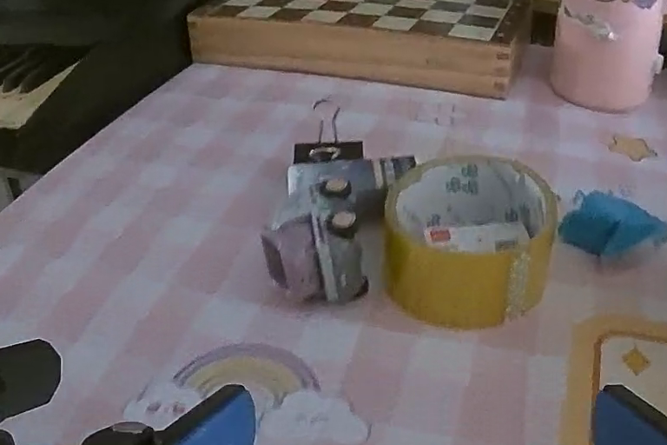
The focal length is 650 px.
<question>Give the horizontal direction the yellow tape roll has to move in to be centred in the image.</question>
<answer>left</answer>
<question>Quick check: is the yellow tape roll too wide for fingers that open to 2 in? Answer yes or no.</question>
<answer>yes</answer>
